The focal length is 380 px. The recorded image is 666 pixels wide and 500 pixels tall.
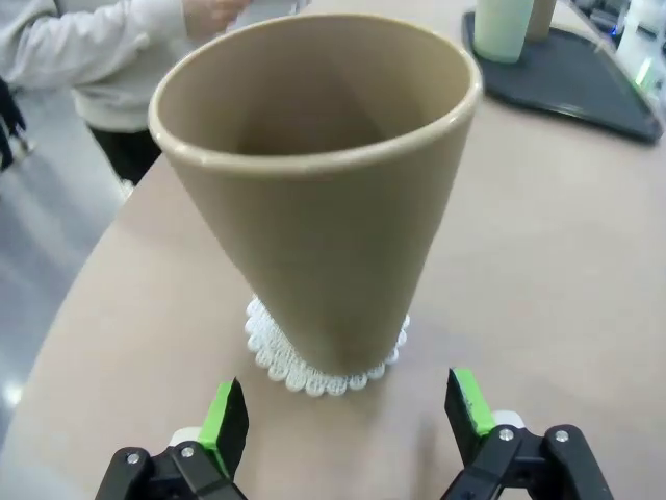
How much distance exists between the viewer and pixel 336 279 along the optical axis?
101 mm

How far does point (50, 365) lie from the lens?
0.21m

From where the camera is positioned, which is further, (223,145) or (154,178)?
(154,178)

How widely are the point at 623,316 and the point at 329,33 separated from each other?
0.25 metres

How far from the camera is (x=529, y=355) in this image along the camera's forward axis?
0.648ft

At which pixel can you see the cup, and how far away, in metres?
[324,199], 0.076 metres

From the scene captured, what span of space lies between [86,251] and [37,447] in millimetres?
1591

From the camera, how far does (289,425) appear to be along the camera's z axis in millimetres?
189

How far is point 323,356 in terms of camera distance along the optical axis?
0.17 meters

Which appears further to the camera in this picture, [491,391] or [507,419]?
[491,391]

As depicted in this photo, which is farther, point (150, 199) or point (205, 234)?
point (150, 199)

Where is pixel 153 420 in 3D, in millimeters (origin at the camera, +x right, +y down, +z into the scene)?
(-106, 99, 193)

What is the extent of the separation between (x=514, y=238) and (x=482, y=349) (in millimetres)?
90

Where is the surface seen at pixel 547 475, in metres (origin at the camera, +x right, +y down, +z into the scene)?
(0.061, 0.062, 0.080)

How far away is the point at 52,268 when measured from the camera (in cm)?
144.5

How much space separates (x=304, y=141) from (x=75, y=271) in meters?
1.71

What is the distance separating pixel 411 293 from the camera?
0.14 m

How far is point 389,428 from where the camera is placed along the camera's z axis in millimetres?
184
